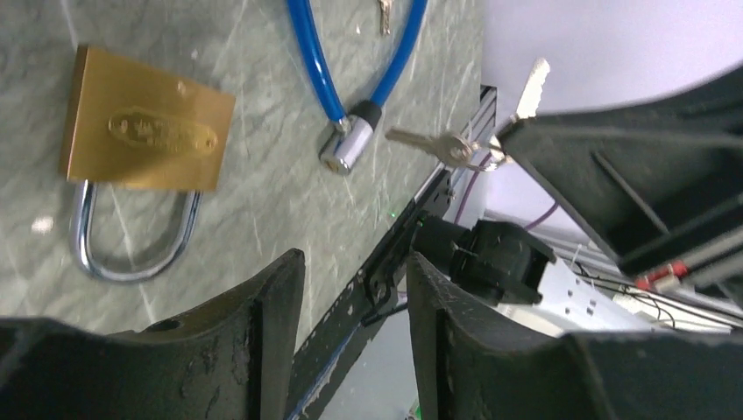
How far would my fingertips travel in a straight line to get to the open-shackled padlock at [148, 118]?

approx. 10.3 cm

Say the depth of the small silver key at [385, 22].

approx. 29.8 cm

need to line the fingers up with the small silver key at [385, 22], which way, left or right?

right

